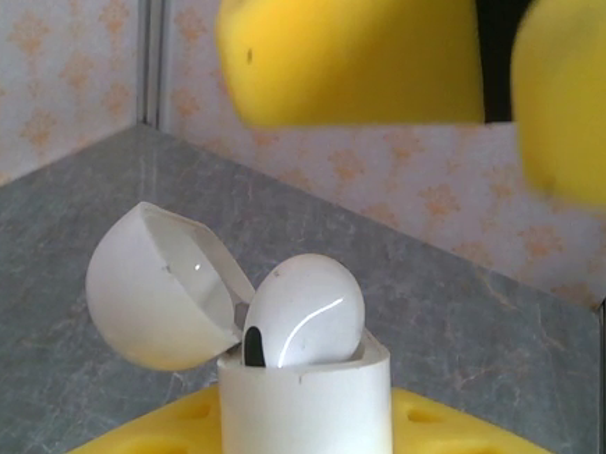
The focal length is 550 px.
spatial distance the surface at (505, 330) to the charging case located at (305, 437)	604 mm
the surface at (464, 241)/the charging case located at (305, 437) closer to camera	the charging case located at (305, 437)
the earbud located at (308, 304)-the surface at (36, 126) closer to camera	the earbud located at (308, 304)
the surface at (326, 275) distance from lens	70 mm
